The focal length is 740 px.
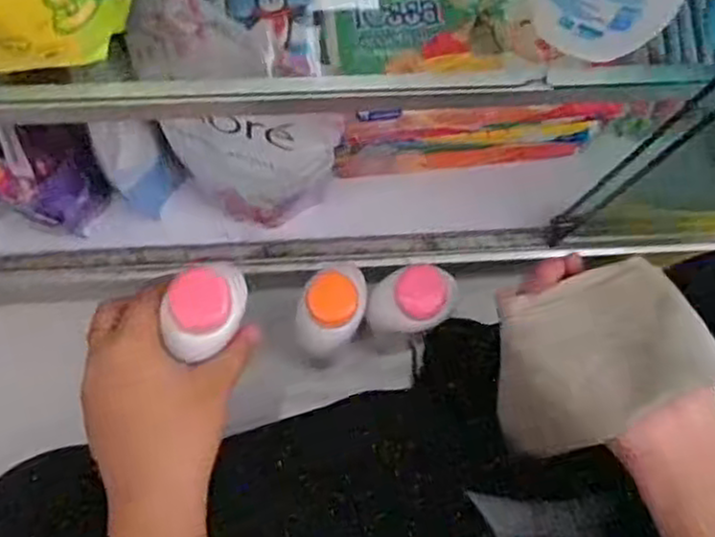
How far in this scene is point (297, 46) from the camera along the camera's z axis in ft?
1.50

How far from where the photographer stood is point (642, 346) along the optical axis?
0.38 m

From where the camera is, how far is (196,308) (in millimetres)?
397

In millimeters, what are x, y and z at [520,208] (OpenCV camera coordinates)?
(129, -48, 577)

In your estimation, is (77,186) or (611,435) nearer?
(611,435)

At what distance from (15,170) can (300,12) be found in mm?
195

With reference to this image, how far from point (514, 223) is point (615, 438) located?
23.3 centimetres

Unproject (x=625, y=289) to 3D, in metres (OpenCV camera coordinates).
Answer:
(0.148, 0.011, 0.408)

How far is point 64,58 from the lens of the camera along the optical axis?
324mm

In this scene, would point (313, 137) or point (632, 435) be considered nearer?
point (632, 435)

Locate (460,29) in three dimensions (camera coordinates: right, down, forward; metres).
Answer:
(0.067, -0.154, 0.465)

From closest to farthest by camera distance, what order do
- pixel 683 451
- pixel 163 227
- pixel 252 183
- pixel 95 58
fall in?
pixel 95 58 → pixel 683 451 → pixel 252 183 → pixel 163 227

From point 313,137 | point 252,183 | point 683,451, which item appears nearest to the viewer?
point 683,451

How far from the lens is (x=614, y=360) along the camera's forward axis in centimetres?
38.3

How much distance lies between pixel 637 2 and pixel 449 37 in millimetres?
183

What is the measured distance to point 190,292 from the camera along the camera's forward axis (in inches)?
15.58

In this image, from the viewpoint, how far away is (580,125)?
0.50 m

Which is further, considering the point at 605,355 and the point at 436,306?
the point at 436,306

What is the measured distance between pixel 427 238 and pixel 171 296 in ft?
0.73

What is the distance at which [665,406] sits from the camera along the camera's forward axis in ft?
1.21

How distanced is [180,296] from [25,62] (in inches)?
5.45

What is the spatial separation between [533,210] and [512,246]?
1.70 inches

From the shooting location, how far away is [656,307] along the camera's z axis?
40.3cm
